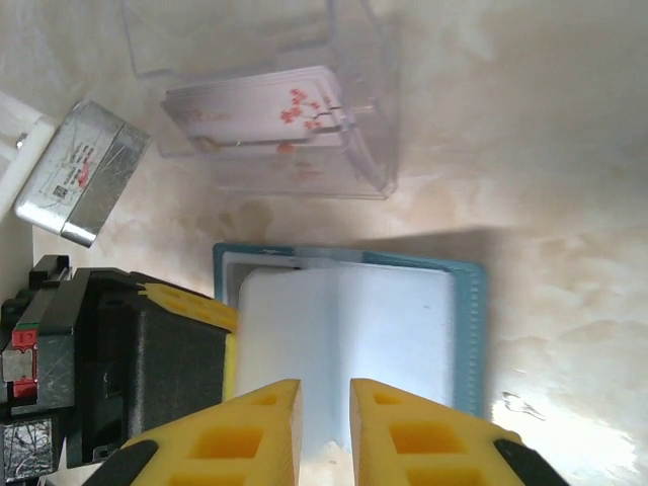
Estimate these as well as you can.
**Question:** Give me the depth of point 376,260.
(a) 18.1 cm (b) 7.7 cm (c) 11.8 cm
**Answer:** (a)

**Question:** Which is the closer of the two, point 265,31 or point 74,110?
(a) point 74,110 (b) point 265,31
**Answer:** (a)

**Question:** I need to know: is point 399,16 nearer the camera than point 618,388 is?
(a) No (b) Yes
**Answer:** (a)

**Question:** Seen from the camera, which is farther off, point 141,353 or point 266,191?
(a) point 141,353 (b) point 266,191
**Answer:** (b)

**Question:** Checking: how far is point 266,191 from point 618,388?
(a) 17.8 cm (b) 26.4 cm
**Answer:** (a)

